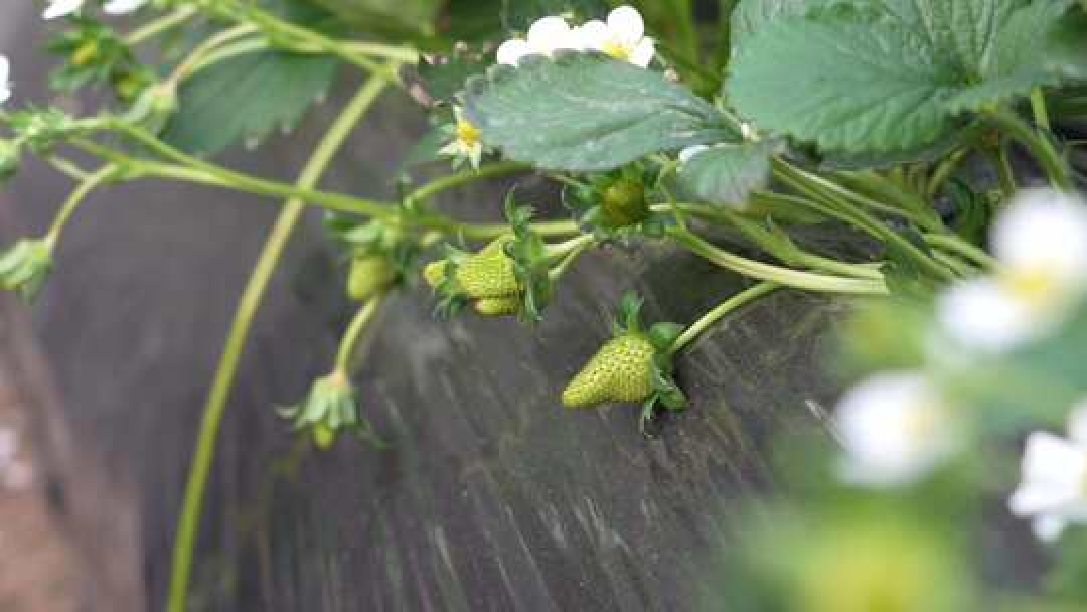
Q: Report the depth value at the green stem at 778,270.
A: 444 millimetres
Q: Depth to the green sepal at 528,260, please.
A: 446 millimetres
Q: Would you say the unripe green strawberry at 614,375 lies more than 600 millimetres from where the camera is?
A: No
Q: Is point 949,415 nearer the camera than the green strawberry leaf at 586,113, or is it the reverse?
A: Point 949,415
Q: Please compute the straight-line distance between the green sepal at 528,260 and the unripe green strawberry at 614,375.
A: 30 millimetres
